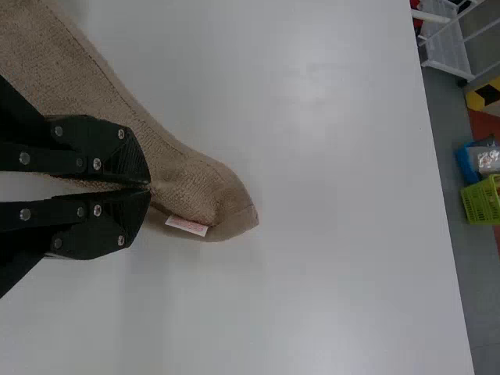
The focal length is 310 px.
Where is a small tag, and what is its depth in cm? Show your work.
Pixel: (186, 225)
Edges: (166, 219), (206, 232)
Apparent size = sqrt((206 - 166)^2 + (232 - 219)^2) = 42 px
True size: about 3.1 cm
Distance = focal length * true size / apparent size = 310 * 3.1 / 42 = 22.9 cm
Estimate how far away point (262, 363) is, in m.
0.222
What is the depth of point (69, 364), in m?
0.179
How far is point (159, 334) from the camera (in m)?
0.201
